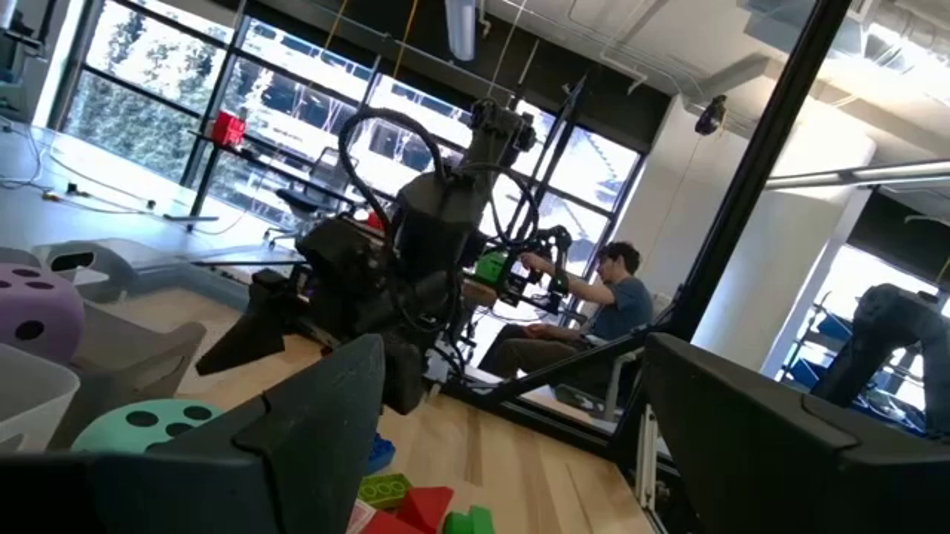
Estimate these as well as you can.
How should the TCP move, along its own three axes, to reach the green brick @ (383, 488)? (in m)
0.094 metres to the left, 0.267 metres down, 0.233 metres forward
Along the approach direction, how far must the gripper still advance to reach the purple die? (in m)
0.226 metres
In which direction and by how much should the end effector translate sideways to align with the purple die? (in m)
0.335 metres to the left
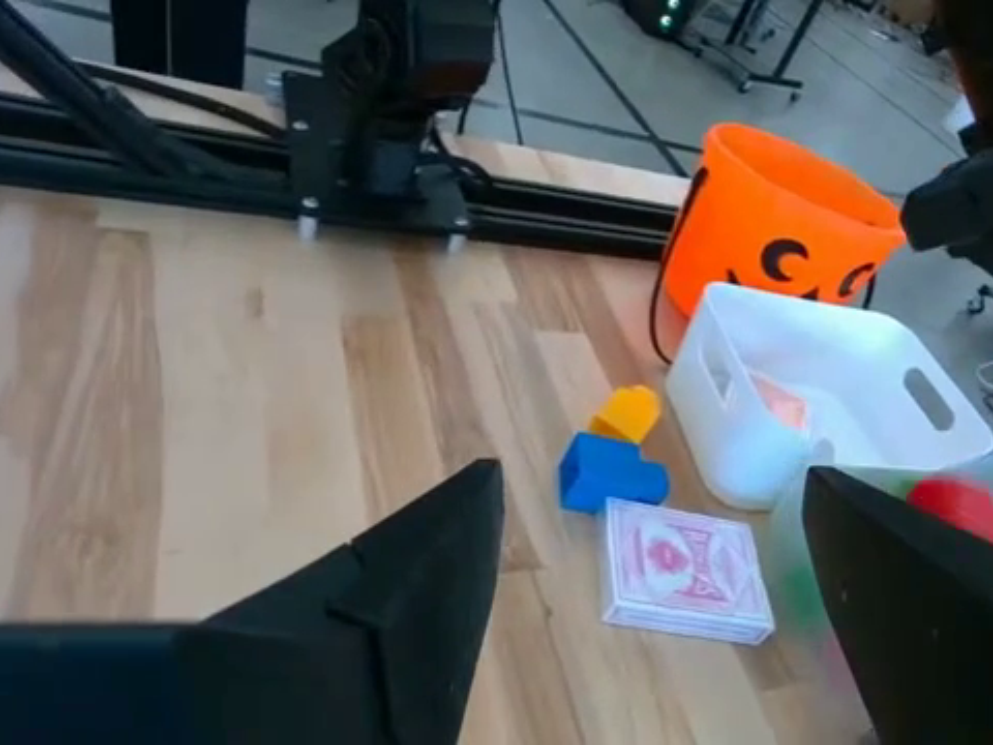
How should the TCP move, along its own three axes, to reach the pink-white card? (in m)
0.037 metres to the right, 0.170 metres down, 0.192 metres forward
